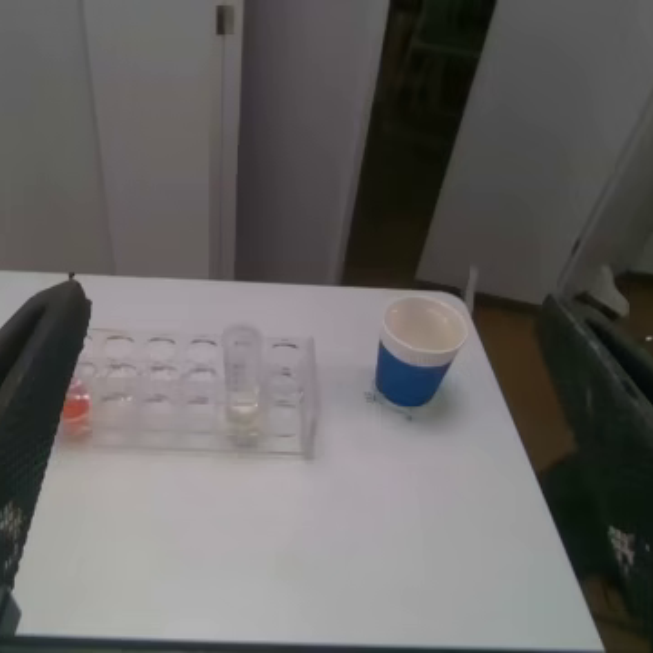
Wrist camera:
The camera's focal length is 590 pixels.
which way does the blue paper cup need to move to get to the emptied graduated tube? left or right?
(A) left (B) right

A

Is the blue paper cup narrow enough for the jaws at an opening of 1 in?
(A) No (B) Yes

A

